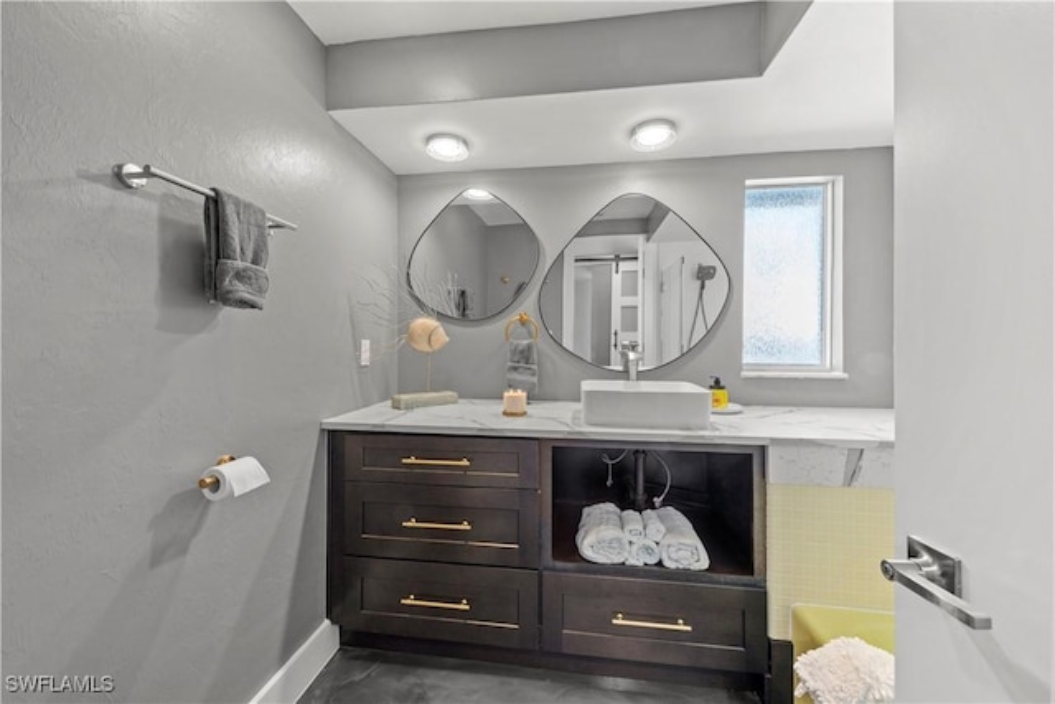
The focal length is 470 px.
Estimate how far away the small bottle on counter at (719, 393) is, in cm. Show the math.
Edges: (717, 376), (720, 410)
Real span ≈ 14.8 cm
Span in the image = √((720 − 717)² + (410 − 376)²) = 34 px
Depth = focal length × real span ÷ span in the image = 470 × 14.8 ÷ 34 = 204.6 cm
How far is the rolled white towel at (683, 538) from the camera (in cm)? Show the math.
Edges: (671, 506), (671, 569)
Real span ≈ 21.3 cm
Span in the image = 569 − 506 = 63 px
Depth = focal length × real span ÷ span in the image = 470 × 21.3 ÷ 63 = 158.9 cm
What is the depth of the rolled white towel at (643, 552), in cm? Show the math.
Edges: (626, 559), (660, 559)
Real span ≈ 11.8 cm
Span in the image = 660 − 626 = 34 px
Depth = focal length × real span ÷ span in the image = 470 × 11.8 ÷ 34 = 163.1 cm
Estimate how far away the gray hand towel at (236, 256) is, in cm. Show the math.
Edges: (234, 194), (234, 308)
Real span ≈ 28.8 cm
Span in the image = 308 − 194 = 114 px
Depth = focal length × real span ÷ span in the image = 470 × 28.8 ÷ 114 = 118.7 cm
